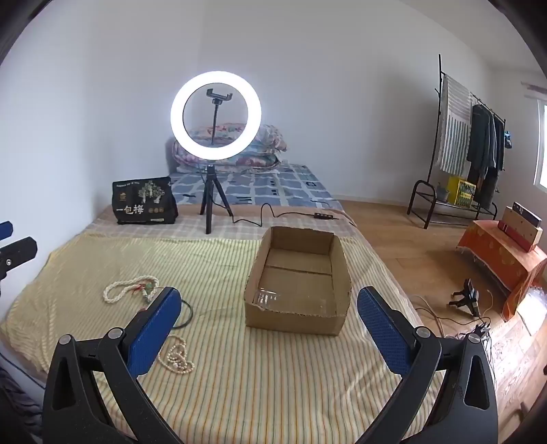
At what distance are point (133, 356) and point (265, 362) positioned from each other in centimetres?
26.8

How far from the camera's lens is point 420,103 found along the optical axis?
1442mm

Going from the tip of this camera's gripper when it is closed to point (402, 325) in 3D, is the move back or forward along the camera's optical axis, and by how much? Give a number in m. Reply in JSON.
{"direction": "back", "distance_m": 0.063}

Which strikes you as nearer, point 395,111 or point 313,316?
point 313,316

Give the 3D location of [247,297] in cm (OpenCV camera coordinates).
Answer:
(-3.5, 11.3, 32.4)

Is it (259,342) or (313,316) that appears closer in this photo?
(313,316)

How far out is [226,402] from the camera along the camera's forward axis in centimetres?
20.4

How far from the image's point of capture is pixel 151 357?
65 mm

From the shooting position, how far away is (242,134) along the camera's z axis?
1.743ft

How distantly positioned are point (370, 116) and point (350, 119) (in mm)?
210

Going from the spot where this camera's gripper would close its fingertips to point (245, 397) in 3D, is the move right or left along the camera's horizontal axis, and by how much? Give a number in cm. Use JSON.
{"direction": "left", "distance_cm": 3.2}

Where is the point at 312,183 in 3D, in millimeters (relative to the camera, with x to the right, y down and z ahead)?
(264, -261, 1233)

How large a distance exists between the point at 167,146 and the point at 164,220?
85.3 cm

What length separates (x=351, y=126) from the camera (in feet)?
5.371

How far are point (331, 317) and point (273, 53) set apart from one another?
6.338ft

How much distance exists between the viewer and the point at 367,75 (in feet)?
4.549

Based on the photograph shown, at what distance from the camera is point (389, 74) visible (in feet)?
4.427

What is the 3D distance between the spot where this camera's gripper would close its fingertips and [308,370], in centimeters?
22.4

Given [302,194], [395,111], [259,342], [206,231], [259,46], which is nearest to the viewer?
[259,342]

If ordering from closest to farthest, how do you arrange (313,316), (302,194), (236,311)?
(313,316), (236,311), (302,194)

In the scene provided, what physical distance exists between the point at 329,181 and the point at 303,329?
1.762 meters

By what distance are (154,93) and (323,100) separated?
134.1cm

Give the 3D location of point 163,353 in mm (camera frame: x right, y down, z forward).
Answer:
(-166, 199, 258)

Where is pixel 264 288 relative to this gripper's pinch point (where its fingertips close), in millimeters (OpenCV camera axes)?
(-10, 85, 277)

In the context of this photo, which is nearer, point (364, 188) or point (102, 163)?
point (102, 163)

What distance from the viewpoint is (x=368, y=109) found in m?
1.550

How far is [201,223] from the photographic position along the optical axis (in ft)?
2.152
